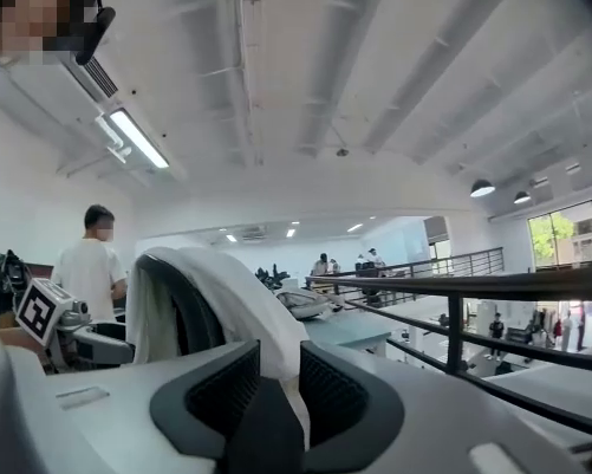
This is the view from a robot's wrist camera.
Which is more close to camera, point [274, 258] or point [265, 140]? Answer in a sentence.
That would be point [265, 140].
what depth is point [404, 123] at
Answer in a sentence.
Point [404, 123] sits about 9.9 ft away.
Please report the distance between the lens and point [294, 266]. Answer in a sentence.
It's about 18.7 ft away.
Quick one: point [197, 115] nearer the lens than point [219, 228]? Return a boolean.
True
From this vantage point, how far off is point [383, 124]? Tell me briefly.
Roughly 10.3 ft.
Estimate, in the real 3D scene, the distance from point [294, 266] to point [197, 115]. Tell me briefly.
Approximately 15.4 ft.
